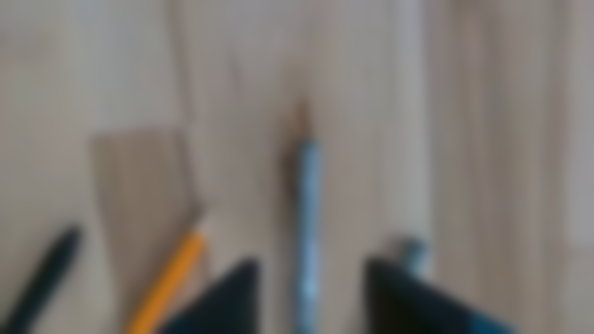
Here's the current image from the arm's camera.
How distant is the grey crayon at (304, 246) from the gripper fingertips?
6 centimetres
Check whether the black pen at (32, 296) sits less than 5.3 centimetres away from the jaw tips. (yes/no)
No
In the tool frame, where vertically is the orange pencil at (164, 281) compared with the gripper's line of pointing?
Down by 3 centimetres
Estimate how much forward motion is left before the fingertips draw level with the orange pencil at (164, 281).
5 centimetres
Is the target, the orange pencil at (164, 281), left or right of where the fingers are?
Left
